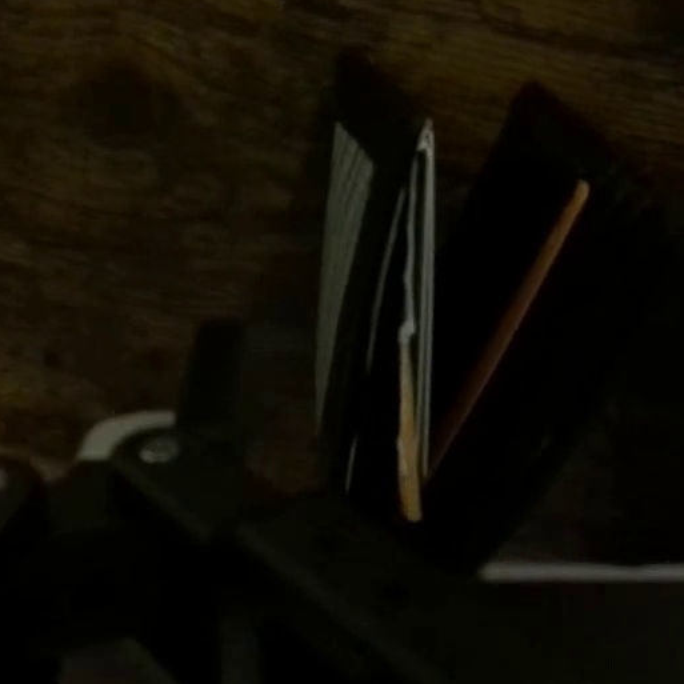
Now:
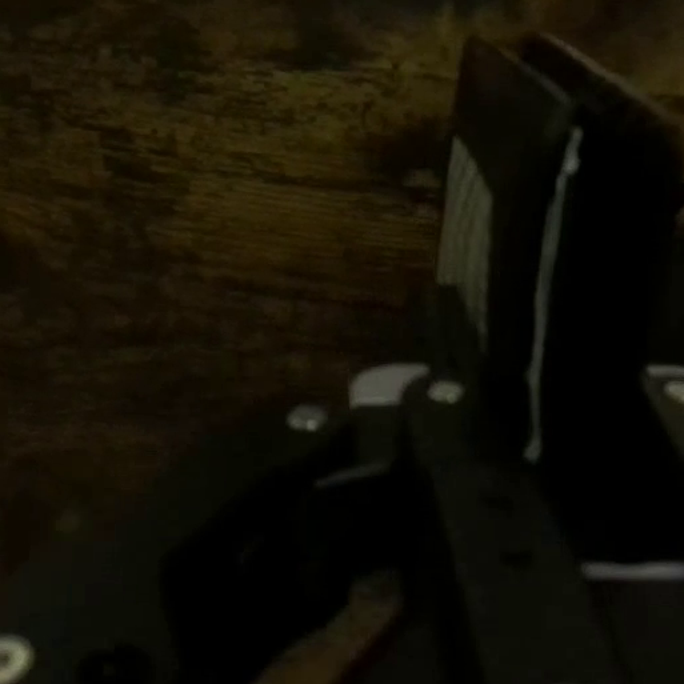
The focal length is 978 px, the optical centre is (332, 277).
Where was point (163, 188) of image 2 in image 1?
[352, 29]
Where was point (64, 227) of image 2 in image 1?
[217, 70]
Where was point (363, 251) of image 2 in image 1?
[615, 140]
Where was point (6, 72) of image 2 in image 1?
out of view
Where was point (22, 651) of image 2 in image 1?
on the gripper
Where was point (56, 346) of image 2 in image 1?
[196, 221]
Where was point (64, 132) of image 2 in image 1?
out of view
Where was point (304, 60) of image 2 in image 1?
out of view
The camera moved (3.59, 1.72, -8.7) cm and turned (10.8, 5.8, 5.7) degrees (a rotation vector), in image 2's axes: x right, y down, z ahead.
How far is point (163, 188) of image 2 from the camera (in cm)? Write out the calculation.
In image 1: (352, 29)
Lens distortion: small
Corrected for the turn = (352, 29) rotated by (-10.8, -5.8, -5.7) degrees = (238, 222)
Parallax in x = 238 - 163 = 75 px
Pixels from centre = 238 - 332 = -94 px
Depth = (focal length * move right - pixels from centre * move ahead) / parallax = (978 * 3.59 - (-94) * (-8.7)) / 75 = (3511.02 - 817.8) / 75 = 2693.22 / 75 = 35.9 cm
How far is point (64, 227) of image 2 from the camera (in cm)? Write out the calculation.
In image 1: (217, 70)
Lens distortion: small
Corrected for the turn = (217, 70) rotated by (-10.8, -5.8, -5.7) degrees = (107, 272)
Parallax in y = 272 - 227 = 45 px
Pixels from centre = 272 - 277 = -5 px
Depth = (focal length * move down - pixels from centre * move ahead) / parallax = (978 * 1.72 - (-5) * (-8.7)) / 45 = (1682.16 - 43.5) / 45 = 1638.66 / 45 = 36.4 cm
